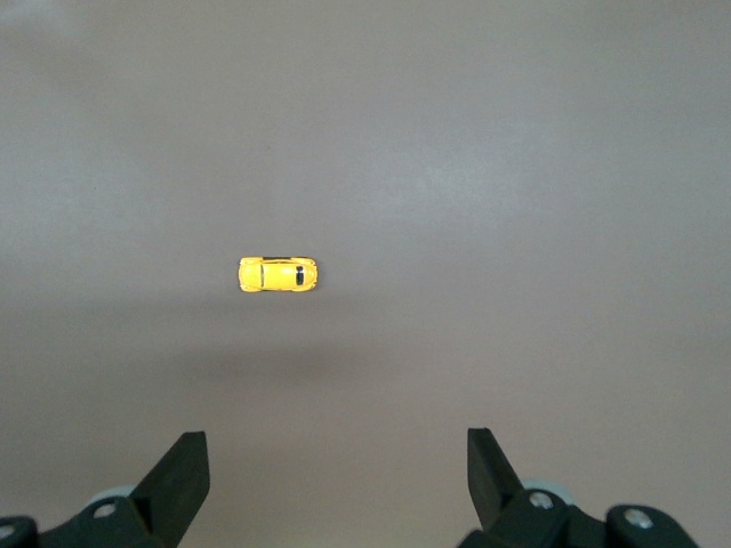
(1) How long is the yellow toy car physically (millimeters)?
Solution: 105
(2) What gripper opening do I need for the yellow toy car (millimeters)?
Solution: 43
(3) How far does the yellow toy car lie from the point of view of this shot (millimeters)?
Solution: 576
